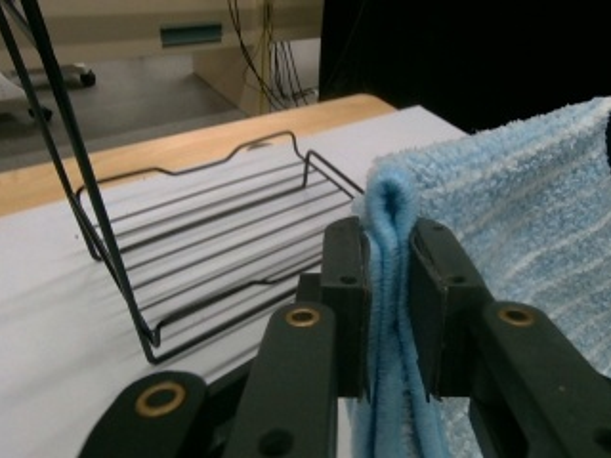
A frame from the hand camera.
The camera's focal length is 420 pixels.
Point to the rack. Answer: (x=212, y=258)
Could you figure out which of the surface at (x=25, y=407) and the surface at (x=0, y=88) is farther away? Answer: The surface at (x=0, y=88)
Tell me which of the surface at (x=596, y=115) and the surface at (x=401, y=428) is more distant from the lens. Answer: The surface at (x=596, y=115)
